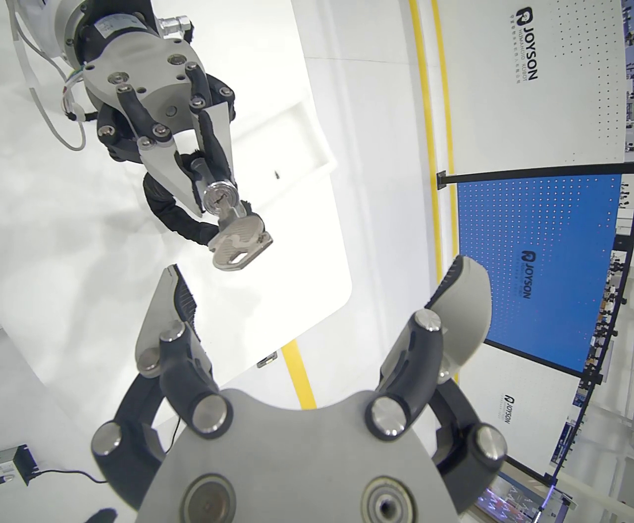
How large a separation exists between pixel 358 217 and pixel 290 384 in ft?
3.592

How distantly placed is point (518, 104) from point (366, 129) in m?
1.032

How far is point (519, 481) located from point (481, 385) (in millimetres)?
1218

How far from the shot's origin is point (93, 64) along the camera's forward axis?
0.453ft

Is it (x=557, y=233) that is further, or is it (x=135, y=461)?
(x=557, y=233)

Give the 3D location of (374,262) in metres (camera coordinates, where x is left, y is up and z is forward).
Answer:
(-0.459, -0.088, 1.655)

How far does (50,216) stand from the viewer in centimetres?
30.1

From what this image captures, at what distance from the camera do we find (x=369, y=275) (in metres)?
1.647

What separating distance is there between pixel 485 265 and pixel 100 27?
2.531 meters

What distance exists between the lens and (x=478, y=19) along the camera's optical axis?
135.8 cm

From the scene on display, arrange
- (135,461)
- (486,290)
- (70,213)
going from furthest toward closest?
(70,213)
(486,290)
(135,461)

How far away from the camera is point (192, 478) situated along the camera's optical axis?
0.048 m

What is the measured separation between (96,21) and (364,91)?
1.511 metres

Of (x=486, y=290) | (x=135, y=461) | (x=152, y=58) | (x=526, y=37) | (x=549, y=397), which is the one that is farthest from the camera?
(x=549, y=397)

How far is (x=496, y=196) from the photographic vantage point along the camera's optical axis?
1789 millimetres

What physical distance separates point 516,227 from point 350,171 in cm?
144.5

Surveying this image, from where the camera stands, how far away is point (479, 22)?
53.51 inches

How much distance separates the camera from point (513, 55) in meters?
1.304

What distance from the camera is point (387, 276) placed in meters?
1.769

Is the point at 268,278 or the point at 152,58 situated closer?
the point at 152,58

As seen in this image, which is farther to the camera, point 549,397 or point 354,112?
point 549,397

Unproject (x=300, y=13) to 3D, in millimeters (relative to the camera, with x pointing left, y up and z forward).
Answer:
(31, 1115, 1056)

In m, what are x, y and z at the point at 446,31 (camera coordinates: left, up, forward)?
(-0.976, 1.533, 1.536)
